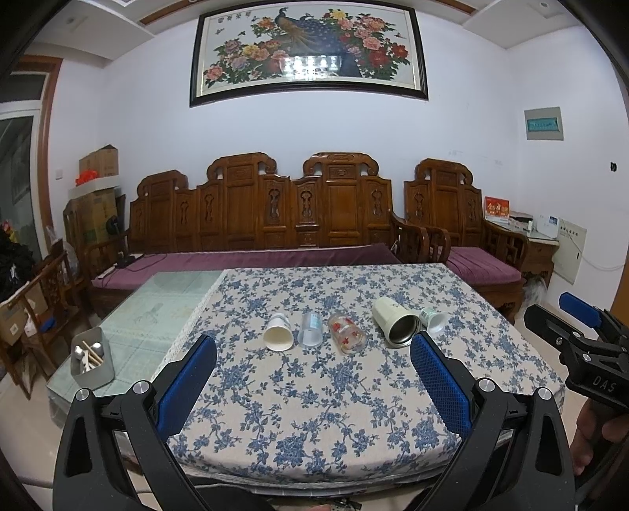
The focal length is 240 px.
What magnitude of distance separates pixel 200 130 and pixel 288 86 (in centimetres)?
72.5

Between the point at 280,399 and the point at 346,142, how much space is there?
5.244 feet

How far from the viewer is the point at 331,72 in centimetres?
130.8

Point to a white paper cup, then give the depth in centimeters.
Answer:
(278, 334), 53.3 centimeters

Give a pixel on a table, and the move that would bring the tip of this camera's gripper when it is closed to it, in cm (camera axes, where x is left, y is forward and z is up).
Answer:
(315, 413), offset (-0.2, 24.9, -22.9)

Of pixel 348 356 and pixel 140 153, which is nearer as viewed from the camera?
pixel 348 356

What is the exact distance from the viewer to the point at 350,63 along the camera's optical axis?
4.172 feet

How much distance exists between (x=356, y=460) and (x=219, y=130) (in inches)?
75.43

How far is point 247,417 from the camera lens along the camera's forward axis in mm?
364

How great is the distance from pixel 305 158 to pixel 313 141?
0.454 ft

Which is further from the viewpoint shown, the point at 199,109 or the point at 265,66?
the point at 199,109

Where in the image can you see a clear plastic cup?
[311,329]

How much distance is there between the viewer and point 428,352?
0.095 metres

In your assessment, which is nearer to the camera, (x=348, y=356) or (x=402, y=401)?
(x=402, y=401)

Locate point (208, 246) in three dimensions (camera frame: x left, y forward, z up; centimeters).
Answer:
(77.0, 164.9, 15.1)

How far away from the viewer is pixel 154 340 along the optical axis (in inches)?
21.60

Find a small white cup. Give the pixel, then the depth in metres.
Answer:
(433, 318), 0.576 metres

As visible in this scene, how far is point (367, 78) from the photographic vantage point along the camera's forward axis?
131.4cm

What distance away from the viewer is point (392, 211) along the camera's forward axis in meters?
1.613

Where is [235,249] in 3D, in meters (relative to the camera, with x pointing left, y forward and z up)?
(0.561, 1.654, 0.124)

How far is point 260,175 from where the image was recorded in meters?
1.567
